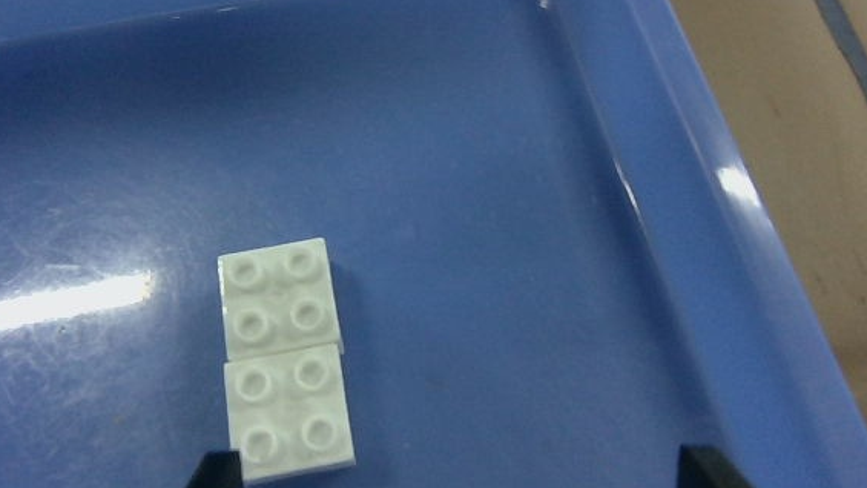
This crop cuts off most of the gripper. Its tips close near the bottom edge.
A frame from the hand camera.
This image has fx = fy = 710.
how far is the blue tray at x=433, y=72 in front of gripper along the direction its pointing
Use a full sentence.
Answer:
Looking down the gripper's axis, the fingertips are behind the blue tray at x=433, y=72 by 4.4 in.
